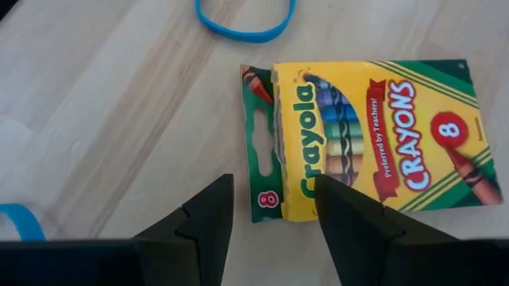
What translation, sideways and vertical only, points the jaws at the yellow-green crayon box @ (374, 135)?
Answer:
1.8 inches right and 0.7 inches up in the end effector's frame.
